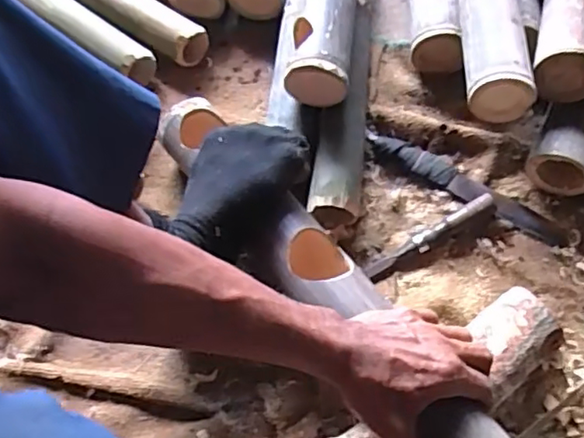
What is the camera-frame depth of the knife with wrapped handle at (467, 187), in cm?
74.2
